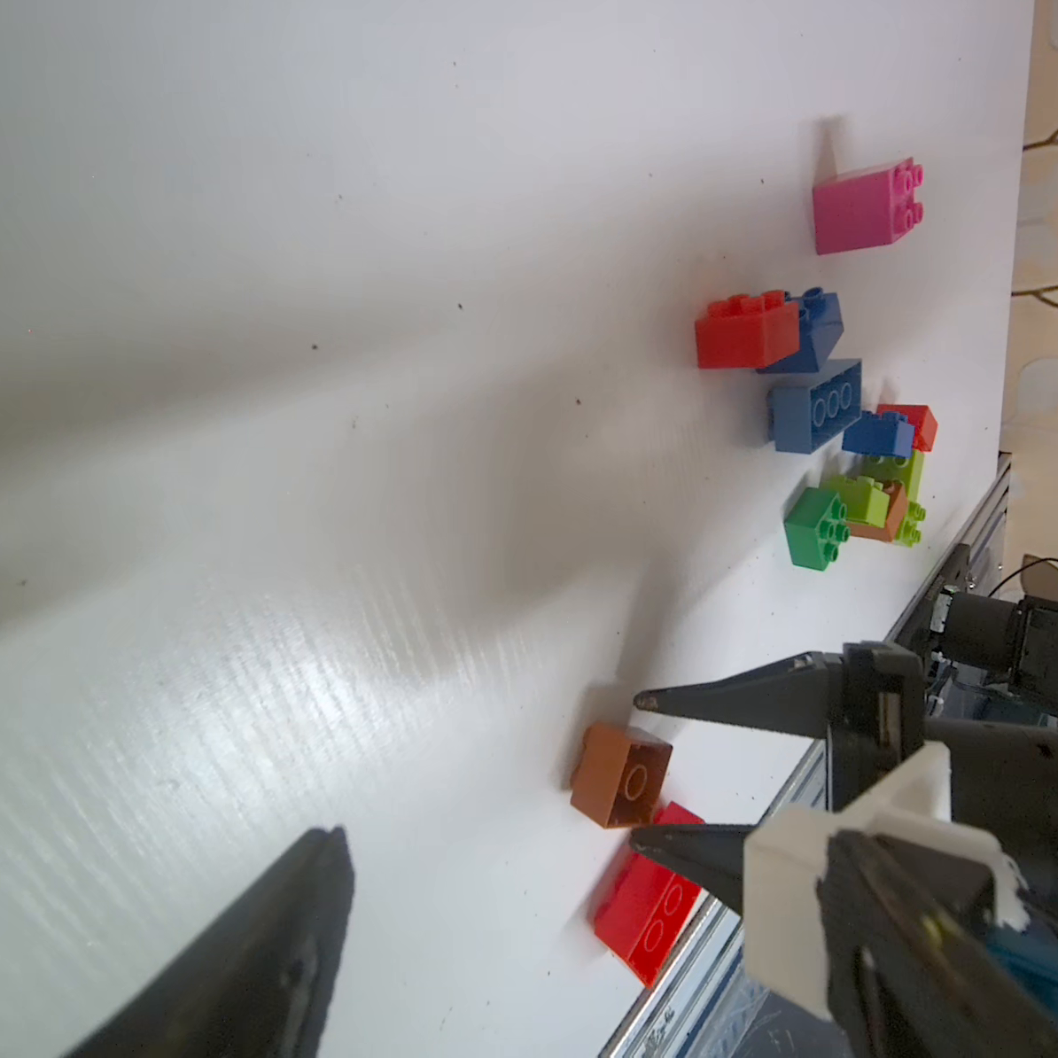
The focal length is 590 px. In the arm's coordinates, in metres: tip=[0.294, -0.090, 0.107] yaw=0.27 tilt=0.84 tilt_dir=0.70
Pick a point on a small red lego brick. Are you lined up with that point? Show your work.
Small red lego brick: pixel (645, 912)
Where the gripper would land if lowered straight down: (337, 682)
Gap right in the image ≈ 0.117 m
Gap up in the image ≈ -0.128 m
Image right, in the arm's axes = (cos(yaw), sin(yaw)) = (cos(0.27), sin(0.27)) = (0.964, 0.267)
Image up, in the arm's axes = (-sin(yaw), cos(yaw)) = (-0.267, 0.964)
Move = gap right * image right + gap up * image up = 0.117 * (0.964, 0.267) + (-0.128) * (-0.267, 0.964) = (0.147, -0.092) m
Target = tip + move = (0.294, -0.090) + (0.147, -0.092) = (0.441, -0.182) m
Distance to move = sqrt(0.147^2 + (-0.092)^2) = 0.173 m
Lined up (within 0.02 m)? 0.173 >= 0.02, so no
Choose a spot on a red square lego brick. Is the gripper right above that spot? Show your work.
Red square lego brick: pixel (917, 413)
Where the gripper would land if lowered straight down: (337, 682)
Gap right in the image ≈ 0.373 m
Gap up in the image ≈ 0.070 m
Image right, in the arm's axes = (cos(yaw), sin(yaw)) = (cos(0.27), sin(0.27)) = (0.964, 0.267)
Image up, in the arm's axes = (-sin(yaw), cos(yaw)) = (-0.267, 0.964)
Move = gap right * image right + gap up * image up = 0.373 * (0.964, 0.267) + 0.070 * (-0.267, 0.964) = (0.341, 0.167) m
Target = tip + move = (0.294, -0.090) + (0.341, 0.167) = (0.635, 0.077) m
Distance to move = sqrt(0.341^2 + 0.167^2) = 0.380 m
Lined up (within 0.02 m)? 0.380 >= 0.02, so no
